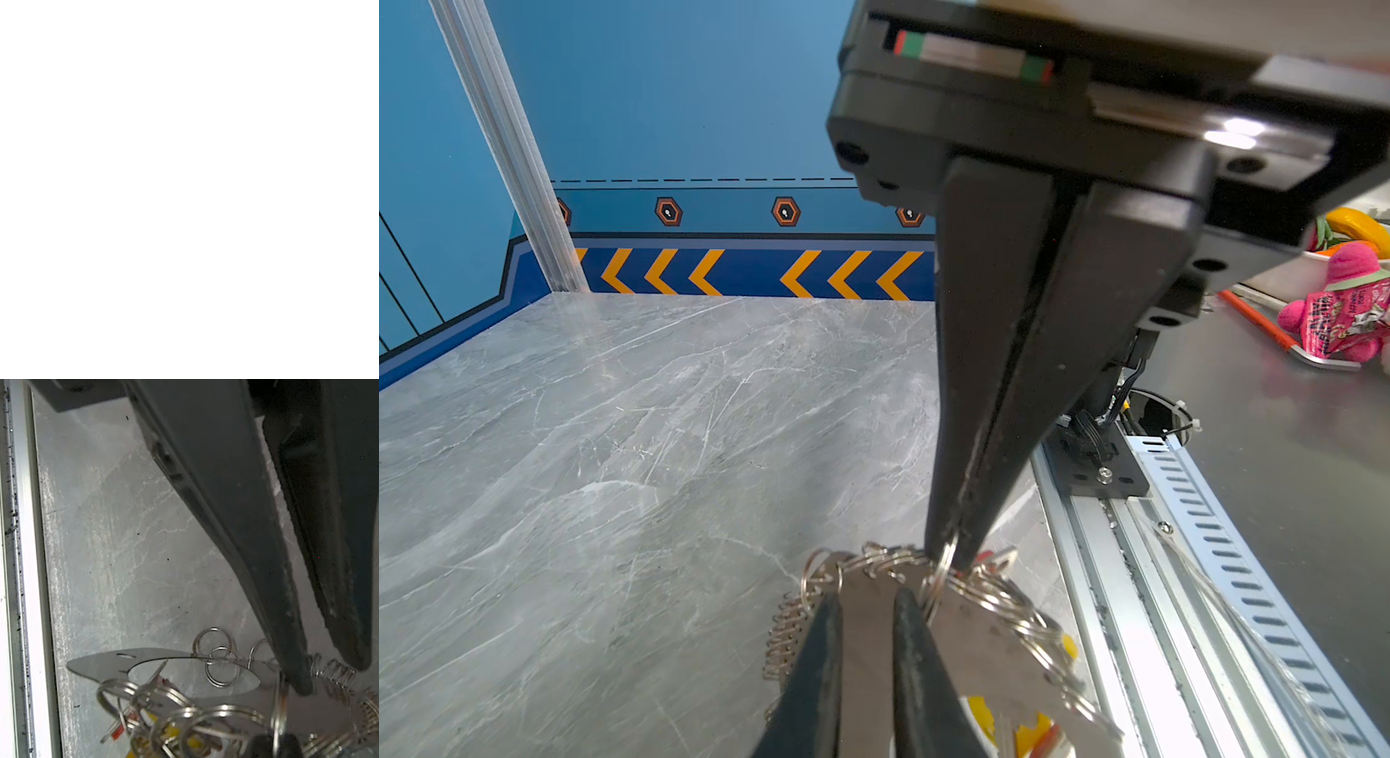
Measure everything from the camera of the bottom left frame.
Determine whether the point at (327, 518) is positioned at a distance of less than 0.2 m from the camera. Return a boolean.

True

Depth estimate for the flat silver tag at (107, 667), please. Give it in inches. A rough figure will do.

Roughly 11 in.

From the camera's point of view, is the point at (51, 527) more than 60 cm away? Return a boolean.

False

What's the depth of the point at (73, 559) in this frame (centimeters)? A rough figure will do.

Roughly 28 cm.

